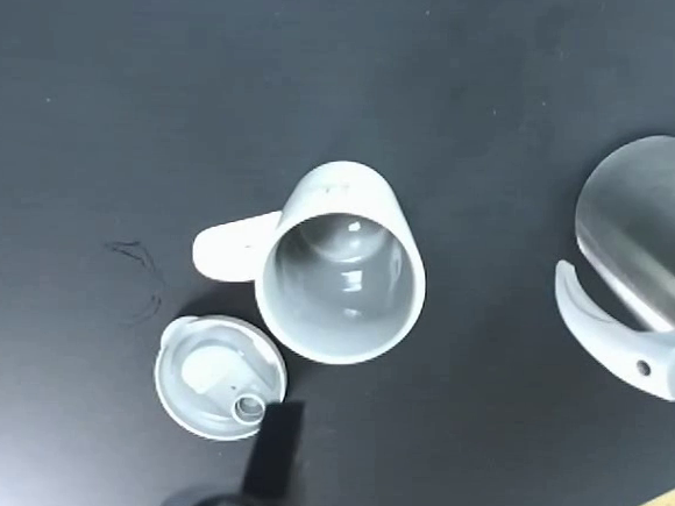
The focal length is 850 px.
| breadth of the lid at column 221, row 370 (inches) | 3.5 |
| distance from camera to the lid at column 221, row 370 (inches) | 22.6 |
